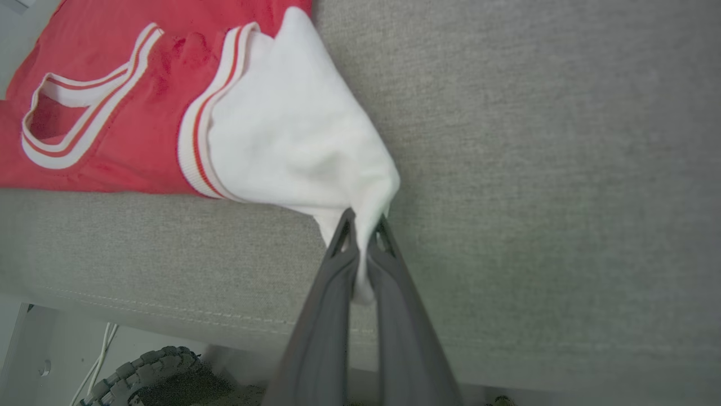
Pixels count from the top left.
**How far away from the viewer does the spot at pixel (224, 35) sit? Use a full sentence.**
The range from the camera to the spot at pixel (224, 35) is 151 mm.

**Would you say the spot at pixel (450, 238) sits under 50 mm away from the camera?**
No.

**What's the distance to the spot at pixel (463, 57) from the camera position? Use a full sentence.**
The spot at pixel (463, 57) lies at roughly 114 mm from the camera.

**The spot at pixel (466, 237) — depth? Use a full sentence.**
Along the camera's viewing axis, the spot at pixel (466, 237) is 112 mm out.

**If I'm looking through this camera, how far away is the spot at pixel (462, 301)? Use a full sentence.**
From where the picture was taken, the spot at pixel (462, 301) is about 112 mm away.

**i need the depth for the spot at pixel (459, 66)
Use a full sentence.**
Relative to the camera, the spot at pixel (459, 66) sits at a depth of 115 mm.

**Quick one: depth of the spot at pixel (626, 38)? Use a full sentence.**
Looking through the camera, the spot at pixel (626, 38) is about 98 mm away.

